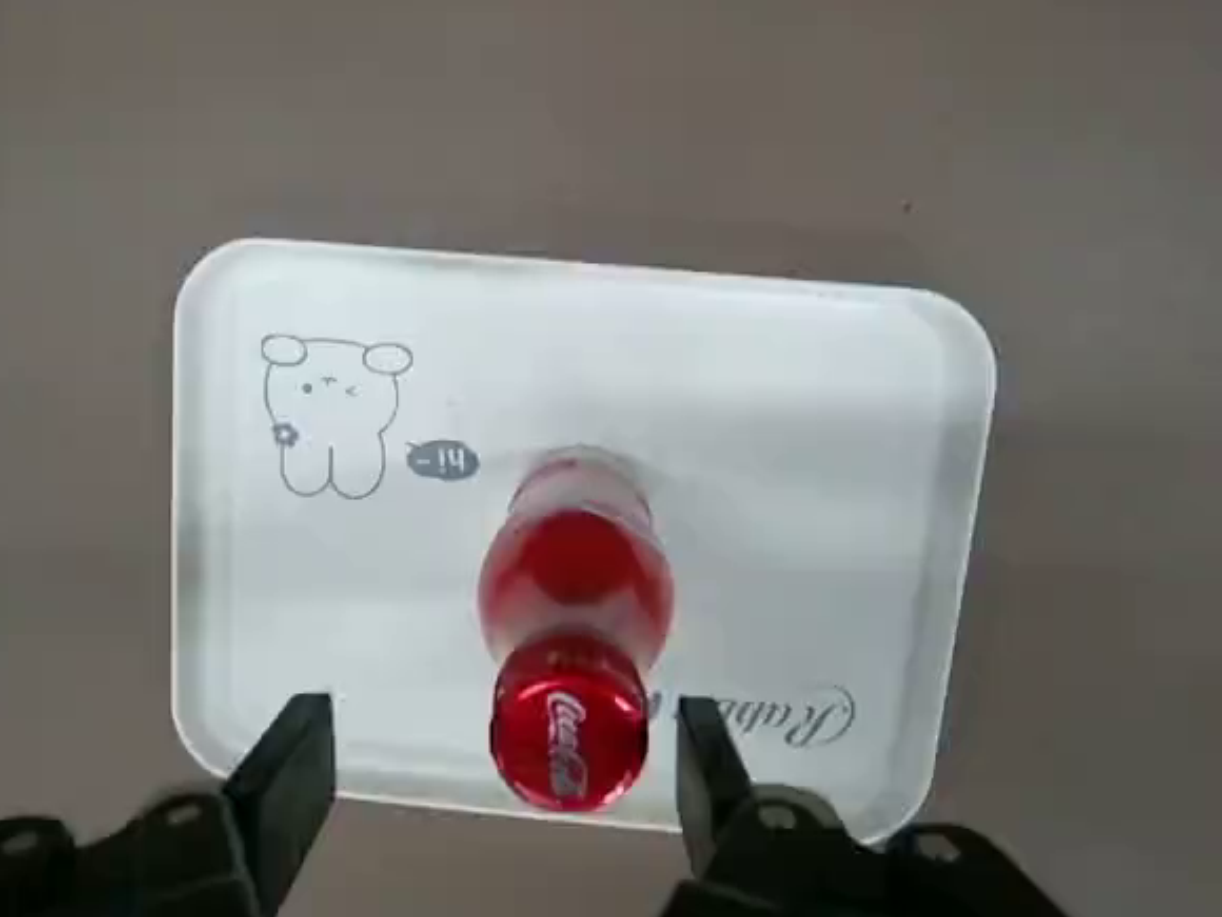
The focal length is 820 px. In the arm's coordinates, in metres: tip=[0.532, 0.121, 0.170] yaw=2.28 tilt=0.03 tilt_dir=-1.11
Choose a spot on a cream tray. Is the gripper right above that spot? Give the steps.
Cream tray: pixel (801, 407)
Spot straight below the gripper: (508, 725)
Offset right in the picture ~ 0.095 m
Offset up in the picture ~ 0.052 m
Picture right, in the arm's axes = (cos(yaw), sin(yaw)) = (cos(2.28), sin(2.28)) = (-0.651, 0.759)
Picture up, in the arm's axes = (-sin(yaw), cos(yaw)) = (-0.759, -0.651)
Move = offset right * picture right + offset up * picture up = 0.095 * (-0.651, 0.759) + 0.052 * (-0.759, -0.651) = (-0.101, 0.038) m
New position = tip + move = (0.532, 0.121) + (-0.101, 0.038) = (0.431, 0.159) m
Length of the move = sqrt((-0.101)**2 + 0.038**2) = 0.108 m
Lined up (within 0.02 m)? 0.108 >= 0.02, so no
